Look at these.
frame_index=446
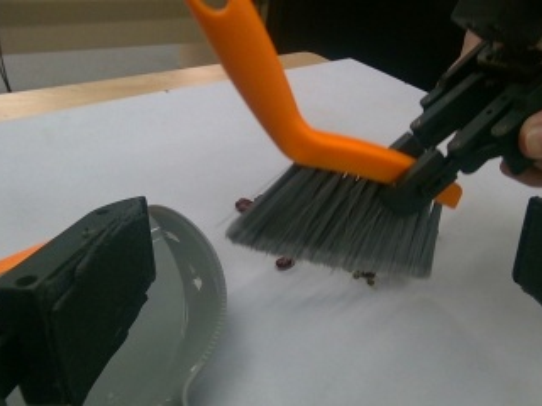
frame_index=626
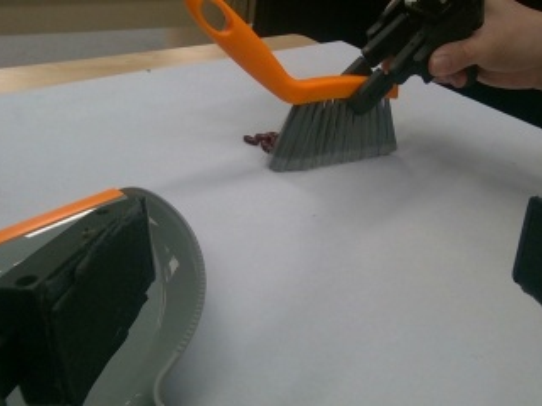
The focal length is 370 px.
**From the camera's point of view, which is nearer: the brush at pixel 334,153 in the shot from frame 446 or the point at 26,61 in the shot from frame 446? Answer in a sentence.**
For the brush at pixel 334,153 in the shot from frame 446 versus the point at 26,61 in the shot from frame 446, closer to the camera is the brush at pixel 334,153 in the shot from frame 446.

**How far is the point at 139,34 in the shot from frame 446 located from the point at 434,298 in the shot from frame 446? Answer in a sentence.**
The distance of the point at 139,34 in the shot from frame 446 from the point at 434,298 in the shot from frame 446 is about 160.8 cm.

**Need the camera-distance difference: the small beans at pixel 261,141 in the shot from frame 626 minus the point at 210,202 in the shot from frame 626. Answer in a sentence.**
The small beans at pixel 261,141 in the shot from frame 626 is more remote from the camera than the point at 210,202 in the shot from frame 626 by 7.7 cm.

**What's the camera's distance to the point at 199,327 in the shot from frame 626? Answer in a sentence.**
Measured from the camera, the point at 199,327 in the shot from frame 626 is 19.9 cm away.

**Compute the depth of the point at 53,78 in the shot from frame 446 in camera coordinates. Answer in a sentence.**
From the look of it, the point at 53,78 in the shot from frame 446 is 142.7 cm from the camera.

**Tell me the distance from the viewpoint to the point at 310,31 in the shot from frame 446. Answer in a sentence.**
From where the picture was taken, the point at 310,31 in the shot from frame 446 is about 129.7 cm away.

